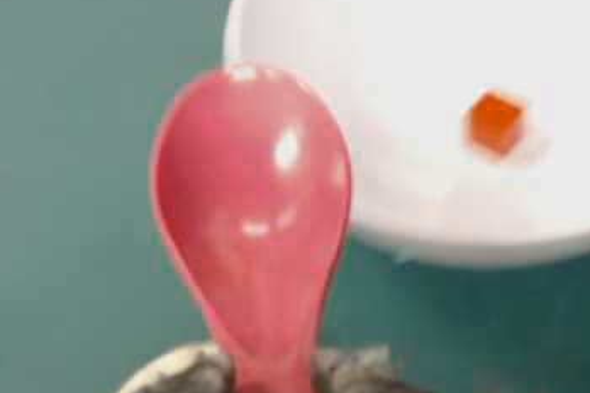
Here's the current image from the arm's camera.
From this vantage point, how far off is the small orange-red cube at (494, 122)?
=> Approximately 33.2 cm.
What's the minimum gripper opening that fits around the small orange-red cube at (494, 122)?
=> Around 1.8 cm, I'd say.
